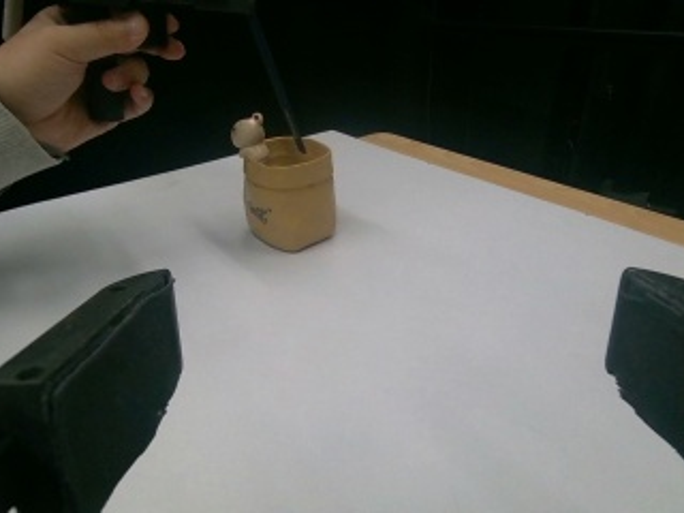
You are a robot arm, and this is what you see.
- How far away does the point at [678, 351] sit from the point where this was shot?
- 71 mm.
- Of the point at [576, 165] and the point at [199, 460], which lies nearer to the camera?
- The point at [199, 460].
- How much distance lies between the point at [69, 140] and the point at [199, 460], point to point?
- 265 mm.
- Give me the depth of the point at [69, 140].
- 352 mm.
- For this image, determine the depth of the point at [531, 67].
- 1464 mm.
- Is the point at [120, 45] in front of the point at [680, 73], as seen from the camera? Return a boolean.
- True
